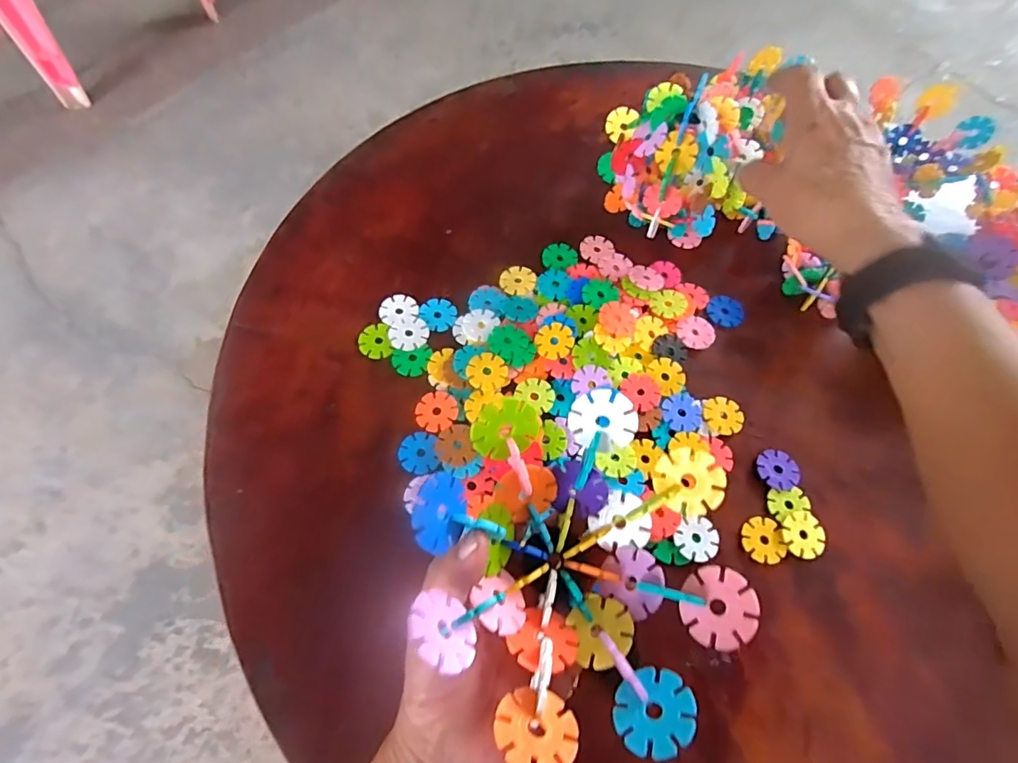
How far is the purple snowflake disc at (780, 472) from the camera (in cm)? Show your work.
Edges: (755, 469), (799, 469)
Actual span ≈ 3.4 cm
Span in pixels = 799 − 755 = 44 px
Focal length ≈ 540 px
Depth = focal length × actual span / span in pixels = 540 × 3.4 / 44 = 41.7 cm
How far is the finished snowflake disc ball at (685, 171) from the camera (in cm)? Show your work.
Edges: (599, 156), (760, 155)
Actual span ≈ 13.7 cm
Span in pixels = √((760 − 599)² + (156 − 155)²) = 161 px
Depth = focal length × actual span / span in pixels = 540 × 13.7 / 161 = 46.0 cm
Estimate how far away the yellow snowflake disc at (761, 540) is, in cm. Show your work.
Edges: (763, 516), (764, 564)
Actual span ≈ 3.5 cm
Span in pixels = √((764 − 763)² + (564 − 516)²) = 48 px
Depth = focal length × actual span / span in pixels = 540 × 3.5 / 48 = 39.4 cm
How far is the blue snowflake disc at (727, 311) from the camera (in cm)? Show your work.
Edges: (705, 311), (744, 311)
Actual span ≈ 3.5 cm
Span in pixels = 744 − 705 = 39 px
Depth = focal length × actual span / span in pixels = 540 × 3.5 / 39 = 48.5 cm
